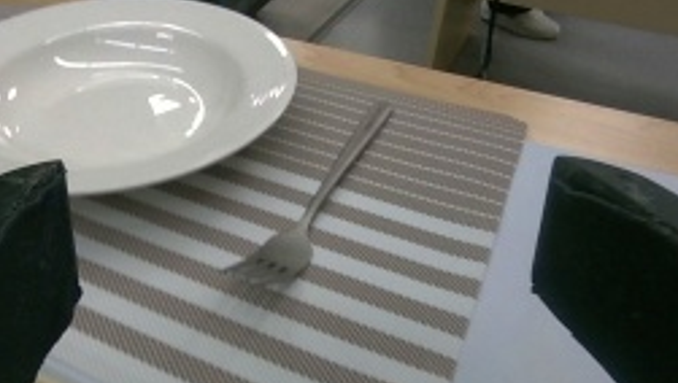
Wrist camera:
Tell me how far it is between the surface at (530, 52) and the surface at (592, 298).
Answer: Roughly 87.2 inches.
Need the farther of the surface at (592, 298) and the surface at (530, 52) from the camera.
Answer: The surface at (530, 52), I'd say.
what is distance of the surface at (501, 109) to the camera
Answer: Depth: 16.8 inches.
How far is the surface at (268, 12) from where the picture was taken?
Answer: The camera is 86.1 inches from the surface at (268, 12).
